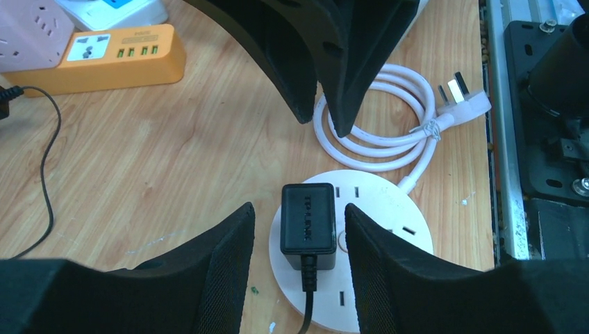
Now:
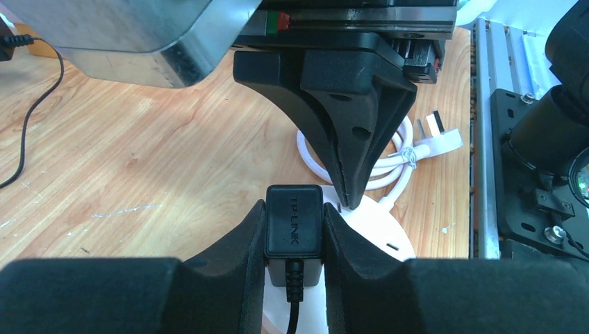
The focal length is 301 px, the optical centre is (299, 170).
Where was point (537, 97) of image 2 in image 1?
[560, 21]
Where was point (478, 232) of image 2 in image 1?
[500, 193]
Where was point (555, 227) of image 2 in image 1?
[584, 179]
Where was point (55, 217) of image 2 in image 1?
[95, 260]
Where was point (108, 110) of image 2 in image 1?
[113, 142]
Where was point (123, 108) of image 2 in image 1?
[125, 136]
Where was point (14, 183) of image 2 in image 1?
[51, 235]
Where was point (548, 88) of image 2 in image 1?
[574, 4]
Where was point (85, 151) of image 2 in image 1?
[103, 189]
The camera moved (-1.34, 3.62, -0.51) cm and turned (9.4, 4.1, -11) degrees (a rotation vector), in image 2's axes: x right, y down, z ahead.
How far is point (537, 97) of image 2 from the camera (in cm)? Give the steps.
Match in image 1: (560, 21)
Lens distortion: small
With the camera's turn undone = (560, 21) rotated by (-9.4, -4.1, 11) degrees = (529, 128)
Shift in y = 128 − 97 = 31 px
Pixels from centre = 128 − 170 = -42 px
Depth = (focal length × move down − pixels from centre × move ahead) / shift = (301 × 3.62 − (-42) × (-0.51)) / 31 = (1089.62 − 21.42) / 31 = 1068.2 / 31 = 34.5 cm
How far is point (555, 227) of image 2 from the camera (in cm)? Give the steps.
Match in image 1: (584, 179)
Lens distortion: small
With the camera's turn undone = (584, 179) rotated by (-9.4, -4.1, 11) degrees = (543, 278)
Shift in y = 278 − 227 = 51 px
Pixels from centre = 278 − 170 = 108 px
Depth = (focal length × move down − pixels from centre × move ahead) / shift = (301 × 3.62 − 108 × (-0.51)) / 51 = (1089.62 − (-55.08)) / 51 = 1144.7 / 51 = 22.4 cm
